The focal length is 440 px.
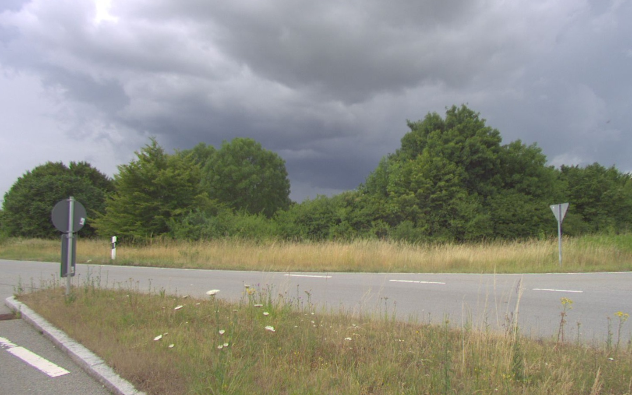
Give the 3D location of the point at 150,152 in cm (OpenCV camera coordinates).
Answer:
(-1000, -265, 2723)

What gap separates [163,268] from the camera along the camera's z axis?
15.8 meters

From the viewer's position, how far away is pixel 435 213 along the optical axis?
26.9 meters

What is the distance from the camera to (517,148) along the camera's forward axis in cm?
3104

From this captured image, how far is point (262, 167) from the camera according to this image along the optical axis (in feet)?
110

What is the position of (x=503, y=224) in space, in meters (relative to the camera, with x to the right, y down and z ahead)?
(11.78, 1.67, 26.85)

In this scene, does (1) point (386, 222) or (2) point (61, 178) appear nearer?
(1) point (386, 222)

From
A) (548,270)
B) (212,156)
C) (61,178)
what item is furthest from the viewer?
(61,178)

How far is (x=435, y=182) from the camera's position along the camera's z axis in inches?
1088

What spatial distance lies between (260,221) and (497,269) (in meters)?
17.5

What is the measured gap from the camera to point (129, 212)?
90.7 feet

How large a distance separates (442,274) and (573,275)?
12.7 feet

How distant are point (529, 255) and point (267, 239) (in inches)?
508

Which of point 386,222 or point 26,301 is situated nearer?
point 26,301

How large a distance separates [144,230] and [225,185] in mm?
6977

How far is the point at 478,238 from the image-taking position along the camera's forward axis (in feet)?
86.7

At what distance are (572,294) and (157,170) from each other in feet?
79.8

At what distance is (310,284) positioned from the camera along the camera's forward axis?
34.3ft

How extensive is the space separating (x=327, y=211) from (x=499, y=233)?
1086 centimetres

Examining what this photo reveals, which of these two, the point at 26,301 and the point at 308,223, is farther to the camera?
the point at 308,223

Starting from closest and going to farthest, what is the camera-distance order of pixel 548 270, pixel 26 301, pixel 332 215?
1. pixel 26 301
2. pixel 548 270
3. pixel 332 215

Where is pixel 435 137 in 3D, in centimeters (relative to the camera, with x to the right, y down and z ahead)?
(808, -390, 2915)

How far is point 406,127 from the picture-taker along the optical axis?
34.2m
